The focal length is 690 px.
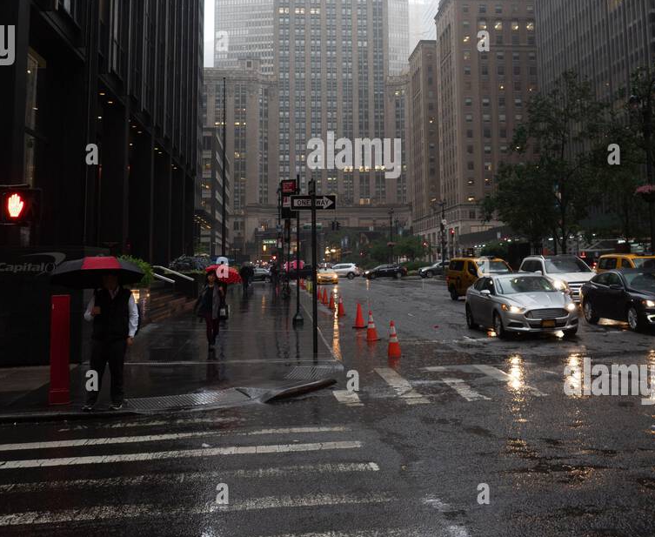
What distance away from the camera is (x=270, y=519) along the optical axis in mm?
5520

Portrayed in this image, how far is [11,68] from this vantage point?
54.6ft

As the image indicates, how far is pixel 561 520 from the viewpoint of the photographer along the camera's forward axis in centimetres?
525

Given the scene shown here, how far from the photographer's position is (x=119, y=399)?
33.6ft

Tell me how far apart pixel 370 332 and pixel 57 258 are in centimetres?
751

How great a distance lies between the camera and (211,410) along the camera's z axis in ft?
33.2

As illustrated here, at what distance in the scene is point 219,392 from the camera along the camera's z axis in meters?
11.1

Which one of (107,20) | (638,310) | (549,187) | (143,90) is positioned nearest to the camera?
(638,310)

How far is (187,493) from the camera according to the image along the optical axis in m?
6.27

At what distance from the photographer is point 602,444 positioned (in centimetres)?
748

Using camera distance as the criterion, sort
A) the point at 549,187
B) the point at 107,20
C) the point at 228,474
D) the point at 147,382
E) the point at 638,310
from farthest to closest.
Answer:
the point at 549,187, the point at 107,20, the point at 638,310, the point at 147,382, the point at 228,474

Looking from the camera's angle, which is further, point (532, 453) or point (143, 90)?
point (143, 90)

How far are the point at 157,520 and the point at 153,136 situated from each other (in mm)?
32339

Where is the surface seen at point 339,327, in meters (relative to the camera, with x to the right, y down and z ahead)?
(0.39, 1.77, 21.60)

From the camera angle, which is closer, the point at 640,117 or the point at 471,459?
the point at 471,459

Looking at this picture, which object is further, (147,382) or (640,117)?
(640,117)

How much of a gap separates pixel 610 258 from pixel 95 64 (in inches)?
784

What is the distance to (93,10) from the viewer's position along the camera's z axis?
22.8 meters

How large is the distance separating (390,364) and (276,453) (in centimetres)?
662

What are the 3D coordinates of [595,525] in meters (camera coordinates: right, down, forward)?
(1.93, 1.83, 5.14)

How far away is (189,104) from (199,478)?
4504cm

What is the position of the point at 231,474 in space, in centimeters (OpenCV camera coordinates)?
(-90, 193, 685)

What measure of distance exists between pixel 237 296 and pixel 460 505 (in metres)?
36.2
